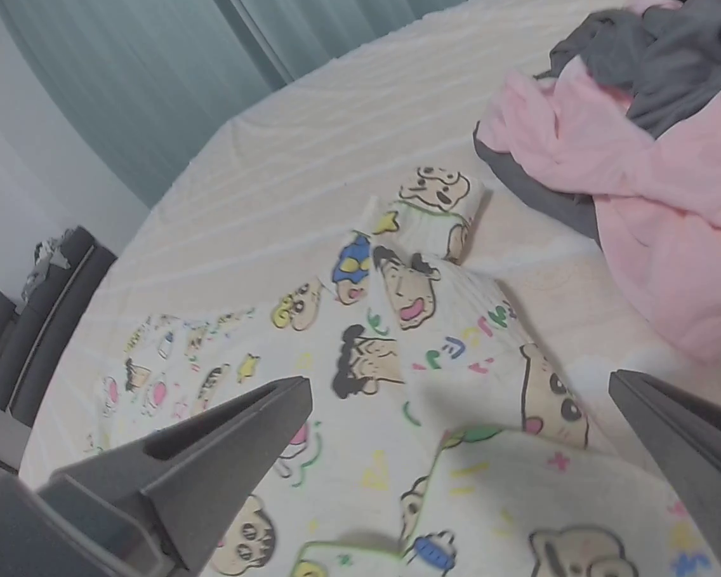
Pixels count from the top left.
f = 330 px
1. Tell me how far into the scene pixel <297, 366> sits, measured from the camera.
About 23.0cm.
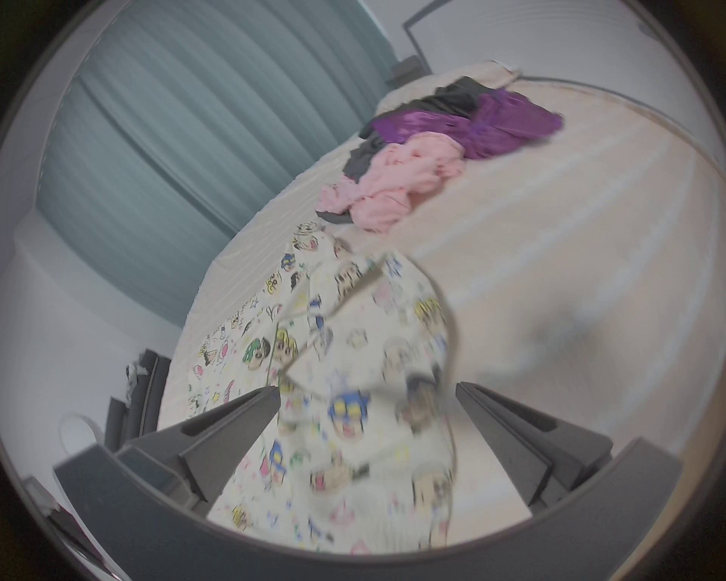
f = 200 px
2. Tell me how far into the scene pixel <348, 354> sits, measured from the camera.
About 19.7cm.
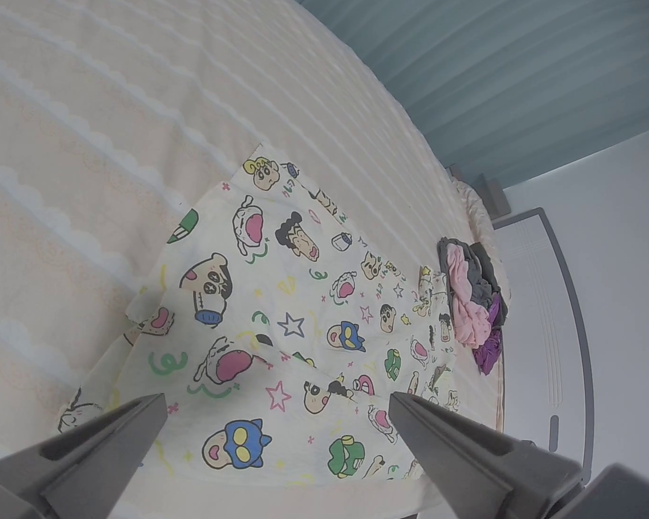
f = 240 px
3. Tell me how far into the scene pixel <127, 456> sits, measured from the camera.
About 4.6cm.
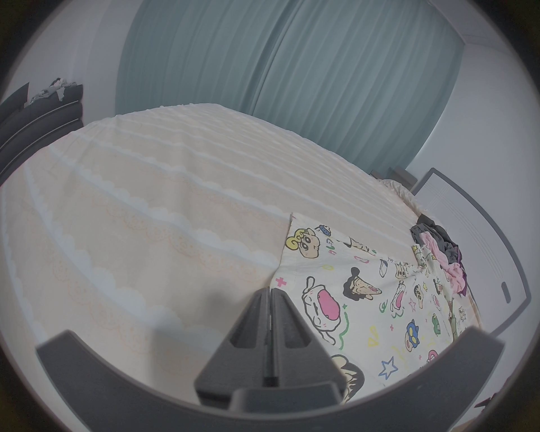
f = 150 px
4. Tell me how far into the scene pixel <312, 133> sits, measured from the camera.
About 110.2cm.
